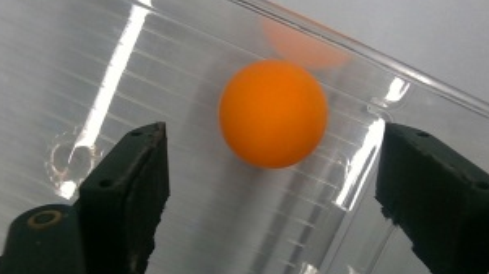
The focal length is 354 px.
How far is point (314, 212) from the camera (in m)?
0.168
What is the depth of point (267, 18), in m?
0.160
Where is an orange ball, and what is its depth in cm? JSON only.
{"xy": [273, 114], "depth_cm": 12.1}
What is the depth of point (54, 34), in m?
0.161
